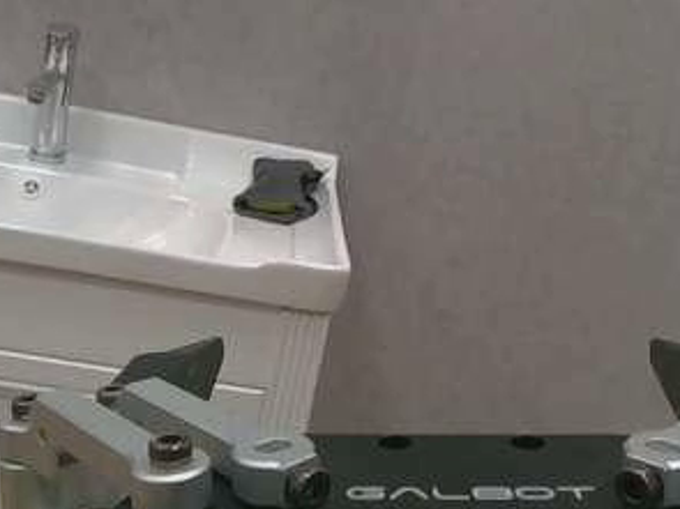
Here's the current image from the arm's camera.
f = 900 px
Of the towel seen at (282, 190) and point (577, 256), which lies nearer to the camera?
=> The towel seen at (282, 190) is closest.
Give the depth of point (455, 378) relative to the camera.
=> Maybe 4.8 ft.
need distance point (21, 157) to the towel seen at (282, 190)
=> About 1.2 ft apart.
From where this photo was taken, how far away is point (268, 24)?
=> Around 4.2 ft.
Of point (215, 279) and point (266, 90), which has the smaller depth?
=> Point (215, 279), I think.
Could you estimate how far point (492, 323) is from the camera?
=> Depth: 4.7 ft.
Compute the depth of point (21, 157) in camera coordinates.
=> 4.1 ft, roughly.
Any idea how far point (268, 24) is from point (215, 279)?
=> Approximately 1.7 ft.
